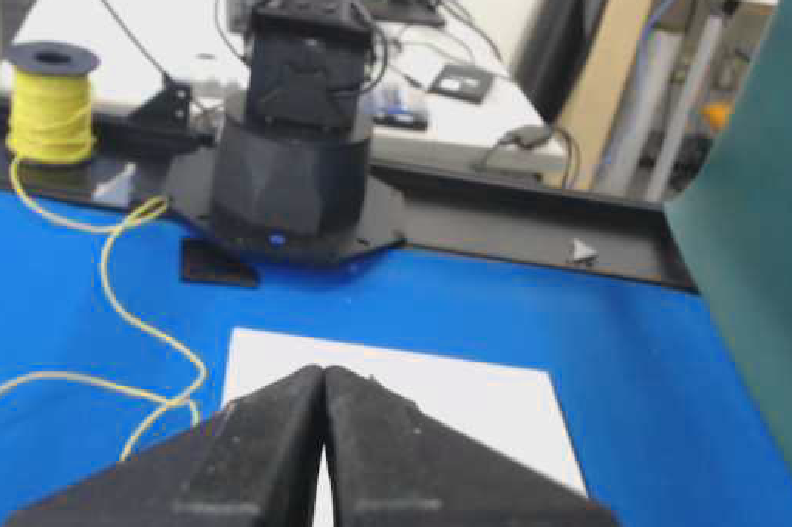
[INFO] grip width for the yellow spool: 6.8 centimetres
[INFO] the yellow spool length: 10.8 centimetres
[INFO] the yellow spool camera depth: 83.6 centimetres
